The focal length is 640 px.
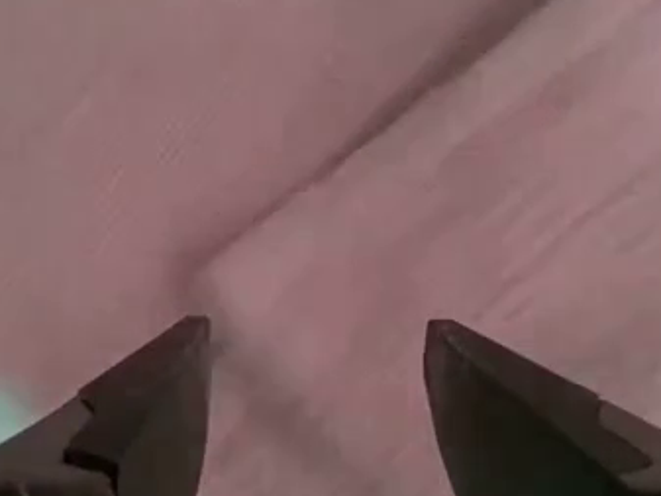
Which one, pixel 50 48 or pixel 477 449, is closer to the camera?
pixel 477 449

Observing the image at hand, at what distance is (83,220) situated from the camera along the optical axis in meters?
0.160

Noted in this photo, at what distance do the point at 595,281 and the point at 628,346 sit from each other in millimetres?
23

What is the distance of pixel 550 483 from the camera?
0.072 meters

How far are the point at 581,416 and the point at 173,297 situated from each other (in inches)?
4.55

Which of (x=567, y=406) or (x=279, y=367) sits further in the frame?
(x=279, y=367)

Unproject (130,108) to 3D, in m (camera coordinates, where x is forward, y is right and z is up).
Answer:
(0.164, -0.054, 0.037)

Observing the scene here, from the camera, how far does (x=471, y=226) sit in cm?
18.5

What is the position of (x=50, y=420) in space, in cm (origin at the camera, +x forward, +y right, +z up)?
(6.5, -3.0, -1.9)

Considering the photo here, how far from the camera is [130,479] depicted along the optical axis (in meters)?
0.060

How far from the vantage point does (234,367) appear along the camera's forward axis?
6.59 inches

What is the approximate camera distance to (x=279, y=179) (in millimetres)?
177

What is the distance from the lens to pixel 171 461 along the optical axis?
0.075 meters

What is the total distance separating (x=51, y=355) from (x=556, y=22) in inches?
6.62

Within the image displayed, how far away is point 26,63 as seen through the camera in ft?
0.510

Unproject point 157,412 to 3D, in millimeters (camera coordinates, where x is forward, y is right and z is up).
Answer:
(69, -19, -18)

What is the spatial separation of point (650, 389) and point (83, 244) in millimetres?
171

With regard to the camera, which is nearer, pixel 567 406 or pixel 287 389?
pixel 567 406

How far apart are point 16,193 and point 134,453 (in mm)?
116

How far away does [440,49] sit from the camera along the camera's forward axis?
0.616 ft

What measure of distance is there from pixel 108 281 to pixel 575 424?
0.403ft
